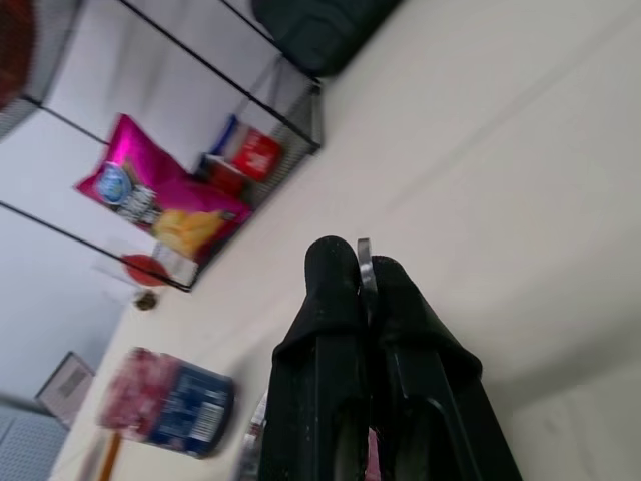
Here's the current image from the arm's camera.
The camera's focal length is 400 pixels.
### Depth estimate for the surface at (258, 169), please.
Approximately 19.8 inches.

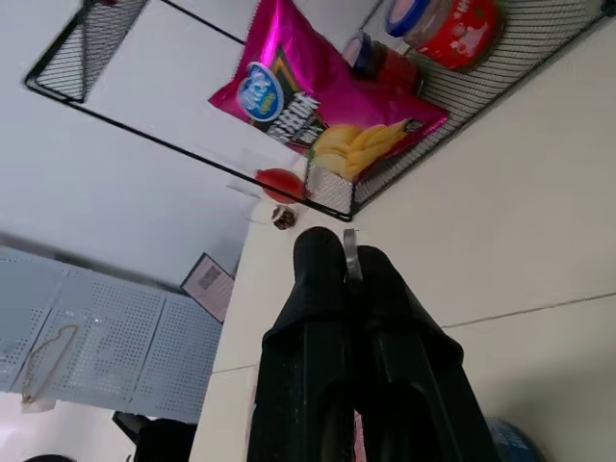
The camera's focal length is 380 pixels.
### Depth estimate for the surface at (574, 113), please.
Approximately 9.2 inches.

